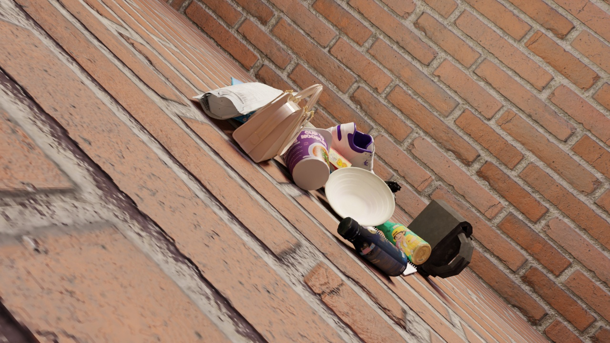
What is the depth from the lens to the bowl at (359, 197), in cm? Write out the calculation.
Edge pixels: (325, 195), (394, 196)
Physical span across the line of sight ≈ 16.7 cm
Span in the image = sqrt((394 - 325)^2 + (196 - 195)^2) = 69 px
Focal length ≈ 440 px
Distance = focal length * physical span / span in the image = 440 * 16.7 / 69 = 106.5 cm
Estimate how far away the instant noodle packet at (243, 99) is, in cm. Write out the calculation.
Edge pixels: (203, 109), (281, 90)
Physical span across the line of sight ≈ 18.4 cm
Span in the image = sqrt((281 - 203)^2 + (109 - 90)^2) = 80 px
Distance = focal length * physical span / span in the image = 440 * 18.4 / 80 = 101.2 cm
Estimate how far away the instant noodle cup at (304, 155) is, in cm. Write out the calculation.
Edge pixels: (307, 127), (308, 190)
Physical span across the line of sight ≈ 14.8 cm
Span in the image = sqrt((308 - 307)^2 + (190 - 127)^2) = 63 px
Distance = focal length * physical span / span in the image = 440 * 14.8 / 63 = 103.4 cm
